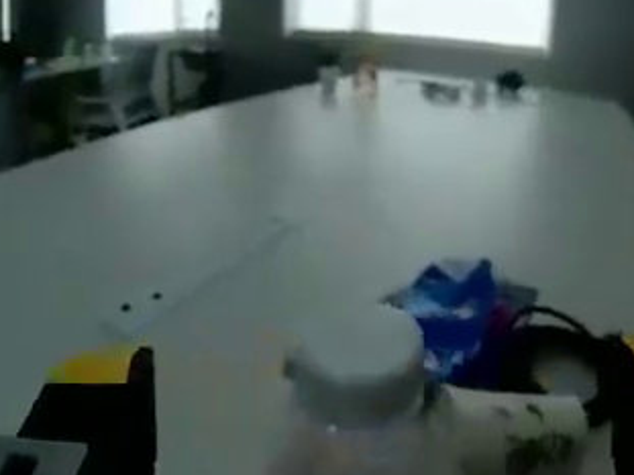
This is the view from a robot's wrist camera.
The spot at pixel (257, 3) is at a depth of 2.720 m.
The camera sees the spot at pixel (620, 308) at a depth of 0.351 m.
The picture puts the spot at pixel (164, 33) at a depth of 3.305 m.
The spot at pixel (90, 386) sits 0.087 m from the camera.
